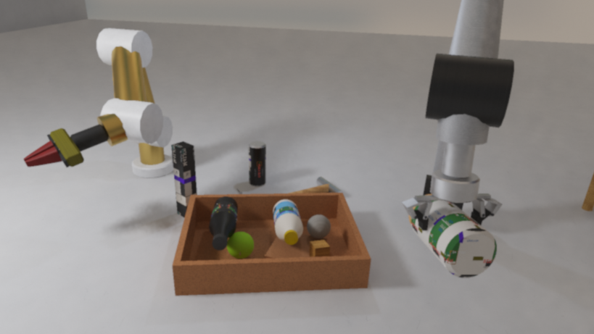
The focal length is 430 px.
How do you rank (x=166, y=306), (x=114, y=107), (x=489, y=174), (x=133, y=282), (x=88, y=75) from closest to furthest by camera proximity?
(x=166, y=306)
(x=133, y=282)
(x=114, y=107)
(x=489, y=174)
(x=88, y=75)

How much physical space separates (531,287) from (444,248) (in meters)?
0.49

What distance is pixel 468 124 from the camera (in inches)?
22.99

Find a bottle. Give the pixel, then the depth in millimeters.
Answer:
(287, 222), 968 millimeters

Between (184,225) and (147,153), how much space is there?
472 mm

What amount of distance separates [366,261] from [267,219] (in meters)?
0.35

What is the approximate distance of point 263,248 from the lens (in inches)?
40.93

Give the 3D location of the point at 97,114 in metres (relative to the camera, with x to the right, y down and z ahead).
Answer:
(-0.894, -0.233, 1.950)

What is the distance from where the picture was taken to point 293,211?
40.45 inches

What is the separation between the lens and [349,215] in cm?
105.3

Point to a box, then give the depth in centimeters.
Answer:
(183,174), 110.0 centimeters

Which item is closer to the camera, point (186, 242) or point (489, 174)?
point (186, 242)

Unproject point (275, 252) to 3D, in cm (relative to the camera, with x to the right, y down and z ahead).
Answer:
(-4.9, 19.4, 98.0)

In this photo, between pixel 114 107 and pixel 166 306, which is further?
pixel 114 107

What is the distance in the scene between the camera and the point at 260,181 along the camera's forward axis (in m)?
1.34

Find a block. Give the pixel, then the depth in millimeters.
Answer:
(319, 248), 937 millimeters

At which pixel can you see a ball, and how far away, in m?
[318, 226], 1.008 m

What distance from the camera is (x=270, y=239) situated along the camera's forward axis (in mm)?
1075

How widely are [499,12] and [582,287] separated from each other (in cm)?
64.6

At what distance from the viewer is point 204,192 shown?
4.264 feet

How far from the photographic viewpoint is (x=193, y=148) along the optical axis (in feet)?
3.60
